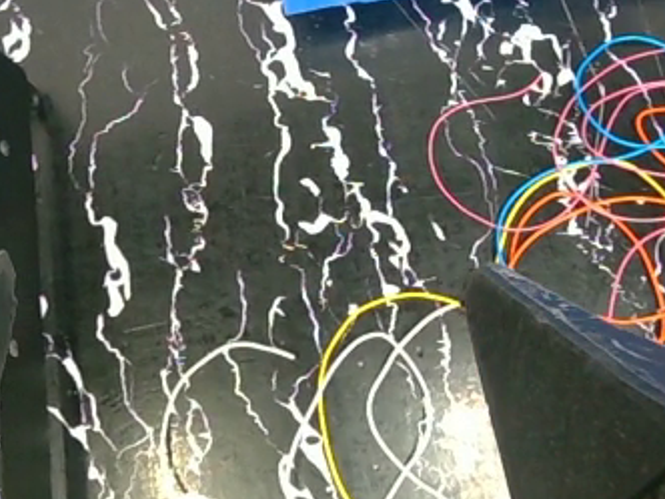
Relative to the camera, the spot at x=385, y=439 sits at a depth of 39 centimeters.
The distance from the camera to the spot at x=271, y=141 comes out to 41 centimeters.
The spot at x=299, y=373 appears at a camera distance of 39 centimeters.
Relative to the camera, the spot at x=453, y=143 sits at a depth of 41 centimeters.
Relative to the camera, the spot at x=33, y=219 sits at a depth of 38 centimeters.
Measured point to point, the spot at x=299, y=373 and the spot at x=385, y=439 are 5 centimeters apart.
